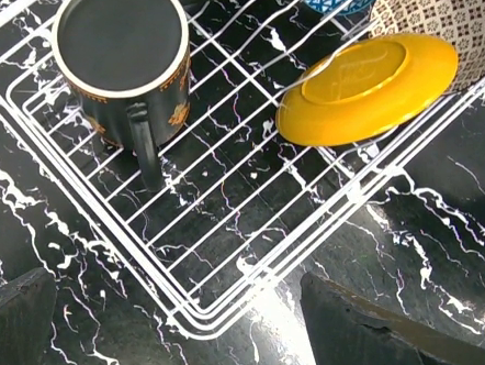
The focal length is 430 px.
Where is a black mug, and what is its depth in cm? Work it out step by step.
Position in the image: (121, 47)
Edges: (82, 107), (189, 47)
Apparent span = sqrt((189 - 82)**2 + (107 - 47)**2) = 123 px
Actual span ~ 9.5 cm
Distance from the camera = focal length * actual span / apparent span = 430 * 9.5 / 123 = 33.2 cm
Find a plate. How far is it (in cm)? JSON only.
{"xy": [382, 80], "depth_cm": 32.8}
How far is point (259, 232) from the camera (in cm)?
41.9
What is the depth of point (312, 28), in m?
0.464
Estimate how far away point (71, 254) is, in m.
0.420
